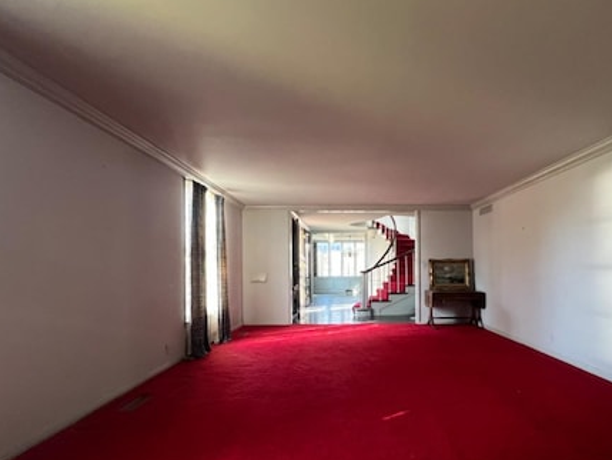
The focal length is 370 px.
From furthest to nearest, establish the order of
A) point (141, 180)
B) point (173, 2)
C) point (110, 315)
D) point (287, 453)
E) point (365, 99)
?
point (141, 180) > point (110, 315) > point (365, 99) > point (287, 453) > point (173, 2)

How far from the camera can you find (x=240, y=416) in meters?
3.04

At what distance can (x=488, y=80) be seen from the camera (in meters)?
2.42

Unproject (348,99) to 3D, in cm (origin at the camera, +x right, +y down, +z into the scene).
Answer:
(35, -95, 280)

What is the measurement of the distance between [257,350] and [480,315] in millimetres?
4419

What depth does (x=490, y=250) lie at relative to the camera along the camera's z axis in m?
6.47

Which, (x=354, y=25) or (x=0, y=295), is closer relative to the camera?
(x=354, y=25)

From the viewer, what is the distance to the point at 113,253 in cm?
361

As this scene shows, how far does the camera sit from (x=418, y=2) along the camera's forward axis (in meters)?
1.77

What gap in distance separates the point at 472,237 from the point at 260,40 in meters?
6.44

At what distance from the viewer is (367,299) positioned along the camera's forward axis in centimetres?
959

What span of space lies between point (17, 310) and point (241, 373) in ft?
7.60

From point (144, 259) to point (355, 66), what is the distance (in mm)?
3005

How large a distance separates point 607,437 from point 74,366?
404 cm

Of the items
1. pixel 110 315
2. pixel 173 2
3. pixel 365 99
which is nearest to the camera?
pixel 173 2

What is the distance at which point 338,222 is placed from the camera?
1194cm

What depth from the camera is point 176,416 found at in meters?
3.10

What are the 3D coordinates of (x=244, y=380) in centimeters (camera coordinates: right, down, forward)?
(-64, 166, 399)

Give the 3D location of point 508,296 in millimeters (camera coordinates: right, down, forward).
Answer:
(3467, 1135, 5749)

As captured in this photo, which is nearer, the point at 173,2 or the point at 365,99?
the point at 173,2

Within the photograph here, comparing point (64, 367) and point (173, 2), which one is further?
point (64, 367)

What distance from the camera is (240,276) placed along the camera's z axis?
296 inches

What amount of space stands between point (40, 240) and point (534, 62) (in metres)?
3.47
